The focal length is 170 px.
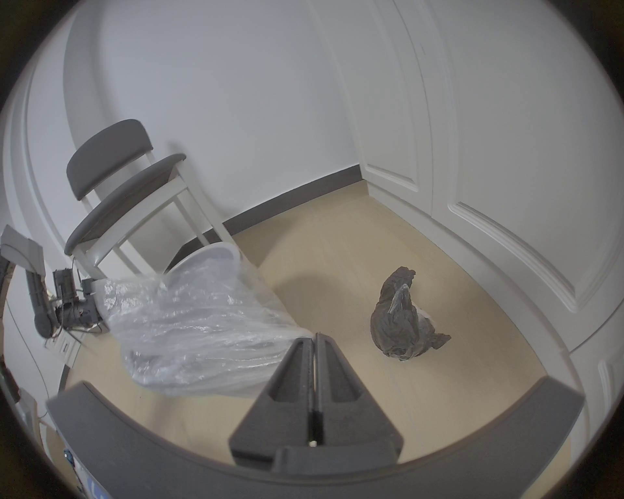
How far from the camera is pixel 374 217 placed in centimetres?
58.2

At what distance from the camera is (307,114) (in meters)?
0.646

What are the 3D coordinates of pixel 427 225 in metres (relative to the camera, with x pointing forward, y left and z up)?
(0.394, -0.312, 0.065)

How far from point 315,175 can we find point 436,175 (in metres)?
0.639

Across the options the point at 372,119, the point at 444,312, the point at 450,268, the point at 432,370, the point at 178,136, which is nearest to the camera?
the point at 432,370

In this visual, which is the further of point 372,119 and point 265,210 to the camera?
point 265,210

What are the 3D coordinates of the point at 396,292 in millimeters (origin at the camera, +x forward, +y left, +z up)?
(184, -101, -51)

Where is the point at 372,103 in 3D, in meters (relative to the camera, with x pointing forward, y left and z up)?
(0.346, -0.166, 0.395)

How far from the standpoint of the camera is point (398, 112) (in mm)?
282

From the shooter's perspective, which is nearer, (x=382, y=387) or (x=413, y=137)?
(x=382, y=387)

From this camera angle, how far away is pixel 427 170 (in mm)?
298

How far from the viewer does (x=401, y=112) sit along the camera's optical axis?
0.900 ft

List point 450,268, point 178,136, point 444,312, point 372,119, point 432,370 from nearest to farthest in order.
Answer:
1. point 432,370
2. point 444,312
3. point 450,268
4. point 372,119
5. point 178,136

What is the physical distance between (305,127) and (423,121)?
60.1cm

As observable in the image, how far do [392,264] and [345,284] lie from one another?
0.134 meters

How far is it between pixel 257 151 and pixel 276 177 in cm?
15.4

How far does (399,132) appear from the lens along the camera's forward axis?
31.9 centimetres

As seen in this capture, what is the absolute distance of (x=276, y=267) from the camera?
55.6 centimetres

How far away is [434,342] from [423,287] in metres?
0.171

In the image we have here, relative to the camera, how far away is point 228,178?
744 mm

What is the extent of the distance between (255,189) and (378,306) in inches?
31.59

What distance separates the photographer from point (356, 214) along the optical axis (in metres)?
0.636
